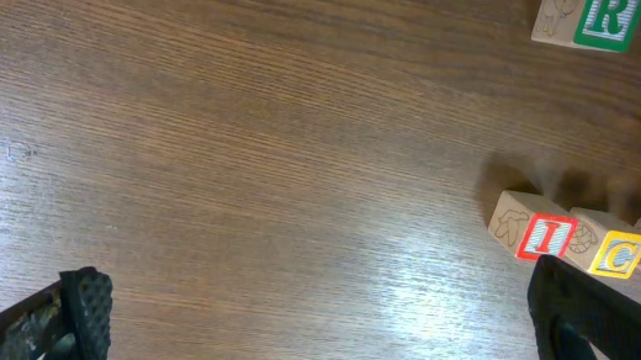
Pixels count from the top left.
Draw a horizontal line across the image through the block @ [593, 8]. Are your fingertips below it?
Yep.

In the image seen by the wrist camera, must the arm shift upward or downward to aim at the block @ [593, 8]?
Shift up, then it points at the block @ [593, 8].

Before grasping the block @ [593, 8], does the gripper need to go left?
Nope

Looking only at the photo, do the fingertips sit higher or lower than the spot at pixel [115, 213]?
The fingertips are lower in the photo.

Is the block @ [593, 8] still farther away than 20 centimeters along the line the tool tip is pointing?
Nope

